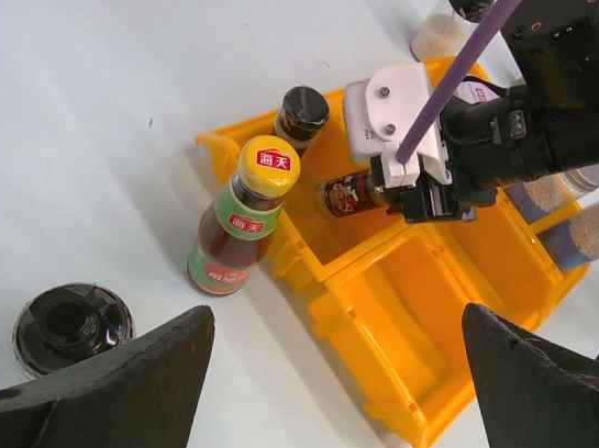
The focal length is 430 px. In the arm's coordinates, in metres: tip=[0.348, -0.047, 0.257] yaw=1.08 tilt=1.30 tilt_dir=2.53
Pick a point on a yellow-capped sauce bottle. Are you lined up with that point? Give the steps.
Yellow-capped sauce bottle: pixel (236, 226)
Where the gripper would land, going straight down: (226, 393)
Error right in the image: about -0.022 m (measured parallel to the ground, though from here the point appears right of the landing spot)
Error up in the image: about 0.087 m
Image right, in the arm's axes = (cos(yaw), sin(yaw)) = (cos(1.08), sin(1.08)) = (0.471, 0.882)
Image up, in the arm's axes = (-sin(yaw), cos(yaw)) = (-0.882, 0.471)
Move = error right * image right + error up * image up = -0.022 * (0.471, 0.882) + 0.087 * (-0.882, 0.471) = (-0.087, 0.022) m
Goal = tip + move = (0.348, -0.047) + (-0.087, 0.022) = (0.261, -0.025) m
Length of the move = sqrt((-0.087)^2 + 0.022^2) = 0.090 m
Lined up (within 0.02 m)? 0.090 >= 0.02, so no
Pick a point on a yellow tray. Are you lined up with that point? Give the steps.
Yellow tray: pixel (398, 281)
Where the gripper would land, going straight down: (226, 393)
Error right in the image: about 0.165 m
Error up in the image: about 0.119 m
Image right, in the arm's axes = (cos(yaw), sin(yaw)) = (cos(1.08), sin(1.08)) = (0.471, 0.882)
Image up, in the arm's axes = (-sin(yaw), cos(yaw)) = (-0.882, 0.471)
Move = error right * image right + error up * image up = 0.165 * (0.471, 0.882) + 0.119 * (-0.882, 0.471) = (-0.027, 0.202) m
Goal = tip + move = (0.348, -0.047) + (-0.027, 0.202) = (0.321, 0.155) m
Length of the move = sqrt((-0.027)^2 + 0.202^2) = 0.204 m
Lined up (within 0.02 m)? 0.204 >= 0.02, so no
